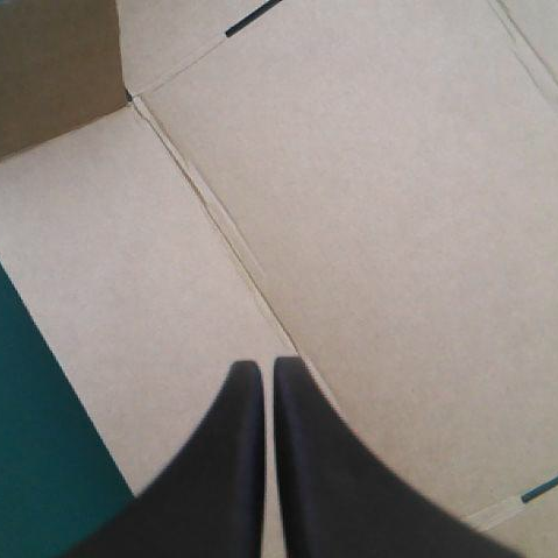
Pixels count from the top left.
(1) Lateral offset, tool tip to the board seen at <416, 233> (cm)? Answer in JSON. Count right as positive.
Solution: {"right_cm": 7.9}
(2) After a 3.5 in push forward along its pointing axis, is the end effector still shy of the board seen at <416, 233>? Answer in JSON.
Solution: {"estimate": true}
